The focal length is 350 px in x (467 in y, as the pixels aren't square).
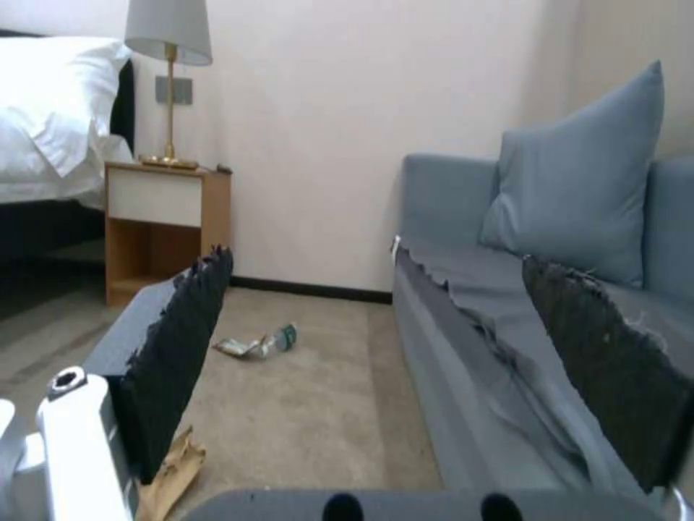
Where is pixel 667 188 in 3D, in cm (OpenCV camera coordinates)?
(89.4, -15.5, 97.9)

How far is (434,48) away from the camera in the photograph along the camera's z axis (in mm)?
1685

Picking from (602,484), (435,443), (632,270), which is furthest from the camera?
(632,270)

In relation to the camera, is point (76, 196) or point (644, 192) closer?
point (644, 192)

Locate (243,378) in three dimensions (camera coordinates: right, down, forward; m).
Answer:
(-0.315, 0.264, 1.061)

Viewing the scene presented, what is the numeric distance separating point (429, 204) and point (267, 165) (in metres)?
0.807

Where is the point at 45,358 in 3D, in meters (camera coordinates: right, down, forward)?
(-0.897, 0.215, 1.039)

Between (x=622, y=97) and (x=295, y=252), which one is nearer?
(x=622, y=97)

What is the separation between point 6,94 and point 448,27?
1697 millimetres

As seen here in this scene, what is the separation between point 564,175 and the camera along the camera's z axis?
118.7 cm

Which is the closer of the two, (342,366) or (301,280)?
(342,366)

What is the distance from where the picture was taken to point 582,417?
1.116 ft

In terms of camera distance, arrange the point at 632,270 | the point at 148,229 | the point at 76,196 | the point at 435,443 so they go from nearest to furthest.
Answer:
1. the point at 435,443
2. the point at 632,270
3. the point at 76,196
4. the point at 148,229

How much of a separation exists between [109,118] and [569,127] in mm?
1853

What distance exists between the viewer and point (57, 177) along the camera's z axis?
1.149m

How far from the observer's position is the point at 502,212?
144.7 cm

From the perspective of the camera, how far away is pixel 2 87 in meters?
1.078

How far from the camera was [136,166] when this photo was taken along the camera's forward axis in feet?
4.441

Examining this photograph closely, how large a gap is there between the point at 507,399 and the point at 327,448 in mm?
513

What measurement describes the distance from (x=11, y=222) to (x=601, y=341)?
149.6cm

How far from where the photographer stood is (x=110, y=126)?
5.310 feet

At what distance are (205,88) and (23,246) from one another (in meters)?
0.907

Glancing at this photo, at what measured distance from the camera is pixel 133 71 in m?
1.691
